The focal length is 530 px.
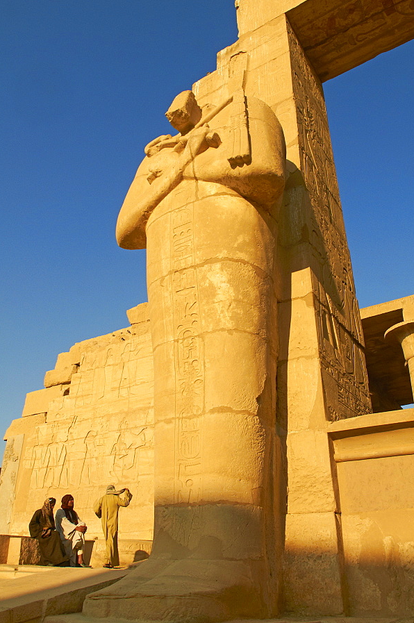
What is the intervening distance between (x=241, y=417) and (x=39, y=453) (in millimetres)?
5809

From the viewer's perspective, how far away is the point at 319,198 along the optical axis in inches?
194

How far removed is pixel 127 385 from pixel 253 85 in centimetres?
415

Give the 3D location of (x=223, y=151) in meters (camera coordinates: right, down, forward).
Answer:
(0.11, -1.12, 3.73)

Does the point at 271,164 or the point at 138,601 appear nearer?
the point at 138,601

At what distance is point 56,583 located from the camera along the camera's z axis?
3168 millimetres

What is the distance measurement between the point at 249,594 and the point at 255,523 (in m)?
0.36

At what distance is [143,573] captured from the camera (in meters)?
2.83

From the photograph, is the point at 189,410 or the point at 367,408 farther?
the point at 367,408

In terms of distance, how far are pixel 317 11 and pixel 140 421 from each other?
16.8 ft

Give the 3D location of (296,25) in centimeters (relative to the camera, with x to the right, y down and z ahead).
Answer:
(93, -295, 550)

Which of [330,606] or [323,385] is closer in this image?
[330,606]

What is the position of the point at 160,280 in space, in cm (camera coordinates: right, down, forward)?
(-33, -22, 379)

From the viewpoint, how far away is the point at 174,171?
12.8ft

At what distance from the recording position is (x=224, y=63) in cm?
561

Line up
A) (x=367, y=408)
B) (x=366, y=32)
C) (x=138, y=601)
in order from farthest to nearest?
(x=366, y=32) > (x=367, y=408) > (x=138, y=601)

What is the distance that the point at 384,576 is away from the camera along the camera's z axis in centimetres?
309

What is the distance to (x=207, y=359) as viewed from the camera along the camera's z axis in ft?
10.9

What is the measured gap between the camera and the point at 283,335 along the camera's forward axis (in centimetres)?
390

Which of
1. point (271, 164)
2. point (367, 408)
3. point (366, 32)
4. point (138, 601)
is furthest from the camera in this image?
point (366, 32)

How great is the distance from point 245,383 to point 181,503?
79cm

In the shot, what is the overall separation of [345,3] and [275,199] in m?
2.84

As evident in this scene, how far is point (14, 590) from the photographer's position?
3053mm
